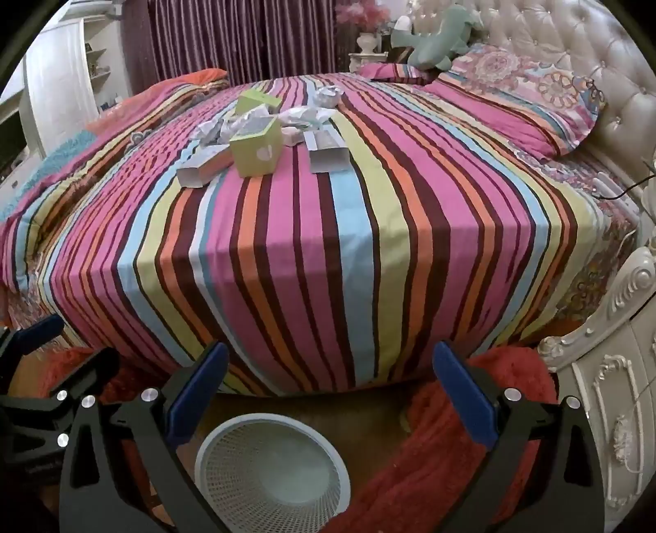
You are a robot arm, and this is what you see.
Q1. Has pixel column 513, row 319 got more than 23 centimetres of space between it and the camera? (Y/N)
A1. Y

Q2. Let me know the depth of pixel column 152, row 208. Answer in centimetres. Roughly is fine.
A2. The camera is 27 centimetres from pixel column 152, row 208.

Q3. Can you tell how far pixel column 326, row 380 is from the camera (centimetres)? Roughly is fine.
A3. Its depth is about 39 centimetres.

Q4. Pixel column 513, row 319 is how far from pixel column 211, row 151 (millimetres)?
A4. It comes to 534 millimetres.

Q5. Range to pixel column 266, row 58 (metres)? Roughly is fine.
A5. About 1.95 metres from the camera.

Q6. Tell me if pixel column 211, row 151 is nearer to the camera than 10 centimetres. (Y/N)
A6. N

